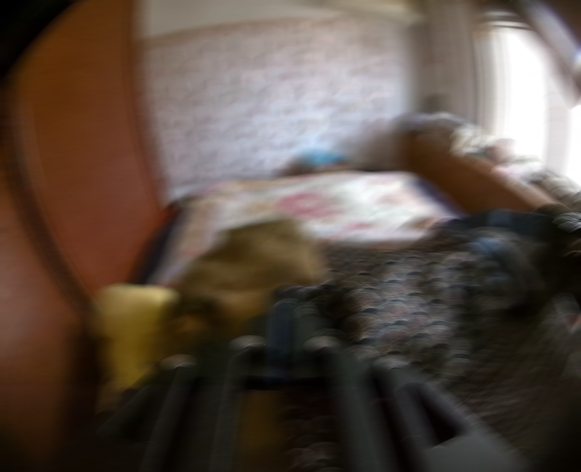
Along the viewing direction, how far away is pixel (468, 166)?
3.9 ft

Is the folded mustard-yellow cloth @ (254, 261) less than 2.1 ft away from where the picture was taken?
yes

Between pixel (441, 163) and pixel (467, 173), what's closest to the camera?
pixel (467, 173)

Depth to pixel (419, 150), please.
5.5 ft

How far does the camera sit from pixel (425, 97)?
5.4 ft

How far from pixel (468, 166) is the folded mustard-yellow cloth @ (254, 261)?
5.8 ft

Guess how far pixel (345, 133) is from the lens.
6.1 ft

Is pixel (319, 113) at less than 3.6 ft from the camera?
no

